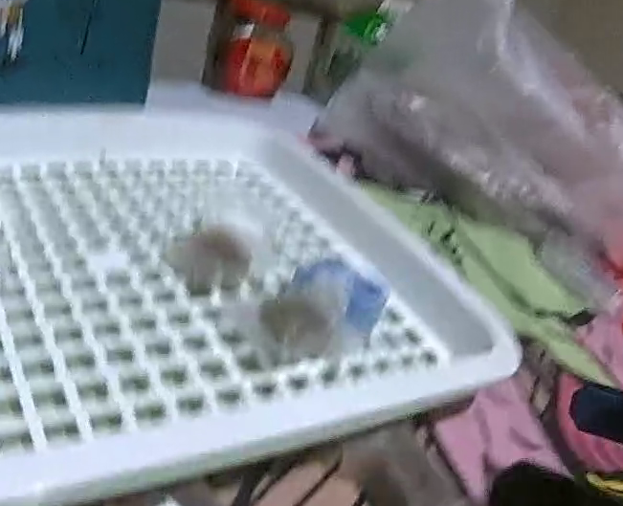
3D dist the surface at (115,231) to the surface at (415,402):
16 centimeters
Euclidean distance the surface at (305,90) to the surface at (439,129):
25 centimeters
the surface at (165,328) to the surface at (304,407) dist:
8 centimeters
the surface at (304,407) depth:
17 centimeters
